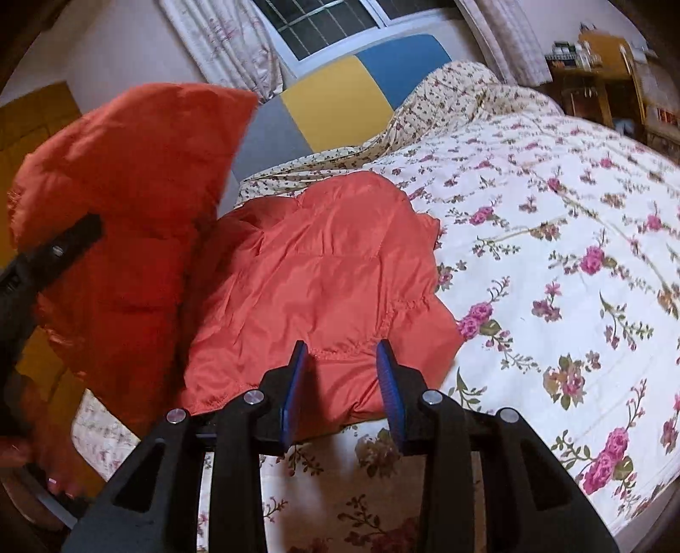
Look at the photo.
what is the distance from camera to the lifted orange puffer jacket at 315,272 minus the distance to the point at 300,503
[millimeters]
62 mm

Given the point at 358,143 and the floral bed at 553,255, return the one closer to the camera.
The floral bed at 553,255

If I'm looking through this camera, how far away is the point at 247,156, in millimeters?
1041 mm

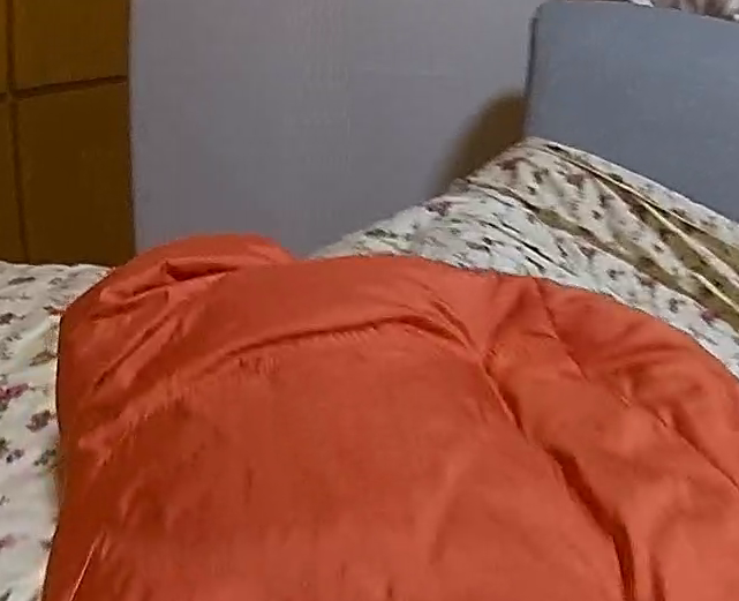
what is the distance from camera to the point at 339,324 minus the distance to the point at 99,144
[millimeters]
-1345 mm

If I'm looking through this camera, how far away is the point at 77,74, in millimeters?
1443 mm

